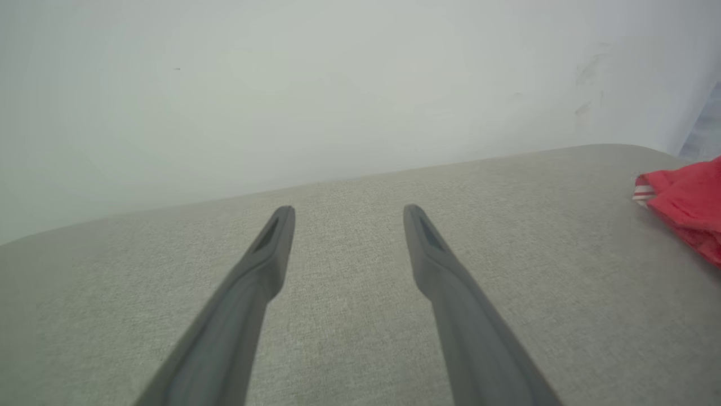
<question>what is distance of the surface at 592,261 to the camera</question>
<answer>23.4 cm</answer>
<question>what is distance of the surface at 145,151 to the camera</question>
<answer>47.1 cm</answer>
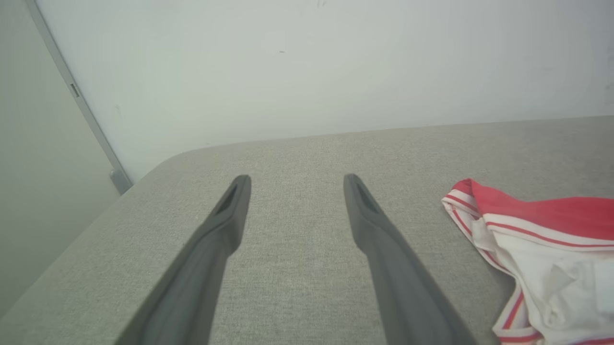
<question>what is distance of the surface at 433,55 to the camera</question>
<answer>55.3 cm</answer>
<question>what is distance of the surface at 449,37 to the camera</question>
<answer>53.1 cm</answer>
